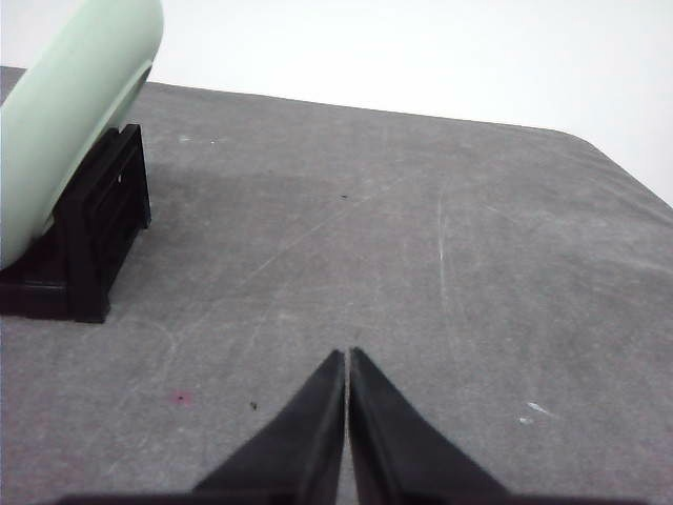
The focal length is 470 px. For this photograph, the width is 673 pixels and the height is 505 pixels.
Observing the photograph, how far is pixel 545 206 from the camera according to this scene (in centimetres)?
50.2

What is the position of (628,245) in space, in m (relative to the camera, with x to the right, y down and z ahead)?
(0.268, -0.005, 0.453)

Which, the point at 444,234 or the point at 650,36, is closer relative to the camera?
the point at 444,234

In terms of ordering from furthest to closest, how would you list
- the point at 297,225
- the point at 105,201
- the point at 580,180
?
1. the point at 580,180
2. the point at 297,225
3. the point at 105,201

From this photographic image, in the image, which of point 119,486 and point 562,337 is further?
point 562,337

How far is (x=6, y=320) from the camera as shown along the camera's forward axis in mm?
272

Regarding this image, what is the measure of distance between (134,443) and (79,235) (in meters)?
0.111

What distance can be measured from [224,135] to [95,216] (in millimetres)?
308

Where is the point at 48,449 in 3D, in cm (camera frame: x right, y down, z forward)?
(-13.2, 8.9, 21.2)

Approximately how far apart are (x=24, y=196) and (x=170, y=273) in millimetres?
128

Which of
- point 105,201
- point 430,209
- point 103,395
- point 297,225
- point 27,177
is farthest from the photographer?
point 430,209

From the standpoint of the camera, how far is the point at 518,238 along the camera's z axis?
1.430 feet

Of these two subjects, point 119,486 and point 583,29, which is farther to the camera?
point 583,29

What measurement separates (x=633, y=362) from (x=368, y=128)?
0.433 metres

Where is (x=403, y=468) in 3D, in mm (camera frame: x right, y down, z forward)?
(9, 32, 71)

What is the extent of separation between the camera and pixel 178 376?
25.6cm

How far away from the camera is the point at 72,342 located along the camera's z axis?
0.266 metres

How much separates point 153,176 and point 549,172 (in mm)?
458

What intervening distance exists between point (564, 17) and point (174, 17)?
51.3 cm

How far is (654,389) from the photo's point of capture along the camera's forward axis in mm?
296

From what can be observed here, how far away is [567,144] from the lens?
702mm

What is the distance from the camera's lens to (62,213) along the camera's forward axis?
0.790 ft

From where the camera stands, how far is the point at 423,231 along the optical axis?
16.61 inches
